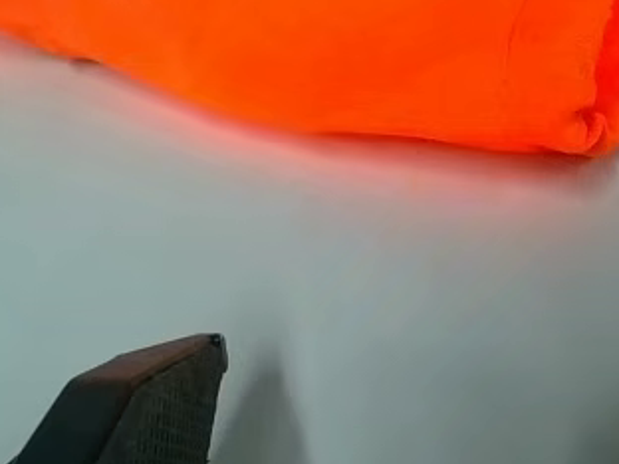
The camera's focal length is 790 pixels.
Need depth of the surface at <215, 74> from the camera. 15.9 centimeters
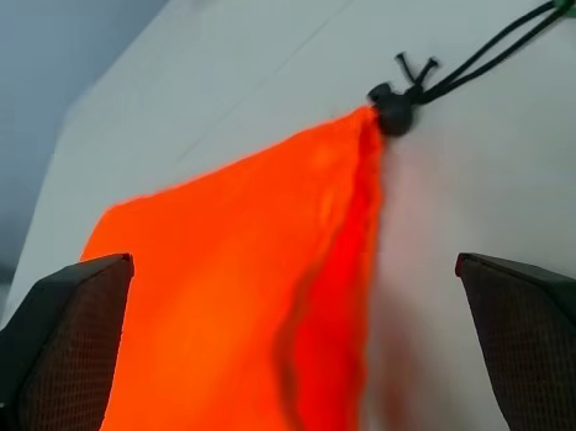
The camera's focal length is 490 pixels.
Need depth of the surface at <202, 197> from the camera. 25.6 centimeters
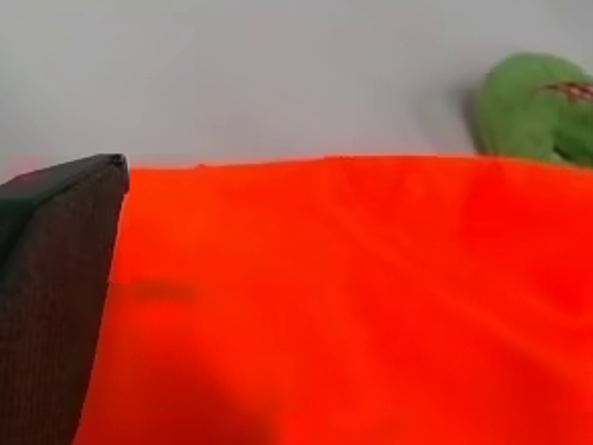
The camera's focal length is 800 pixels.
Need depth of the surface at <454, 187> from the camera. 20.2 centimeters
